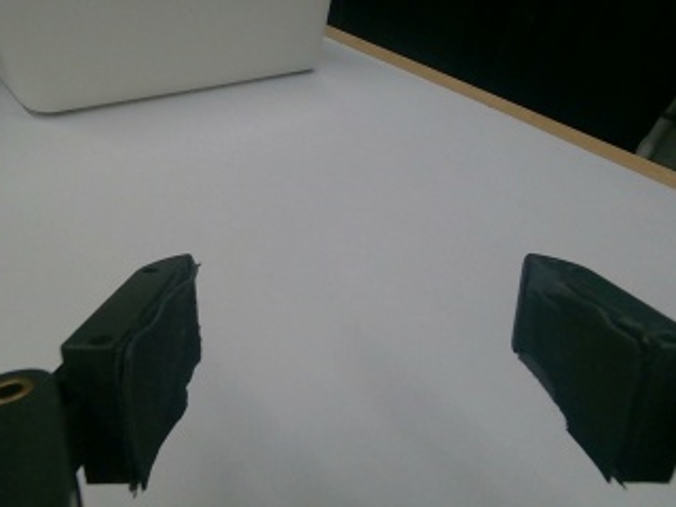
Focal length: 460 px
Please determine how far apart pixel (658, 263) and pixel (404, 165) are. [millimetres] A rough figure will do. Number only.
169

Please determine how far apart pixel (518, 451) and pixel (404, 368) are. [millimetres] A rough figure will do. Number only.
52

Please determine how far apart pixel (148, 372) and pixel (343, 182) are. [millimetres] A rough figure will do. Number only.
243

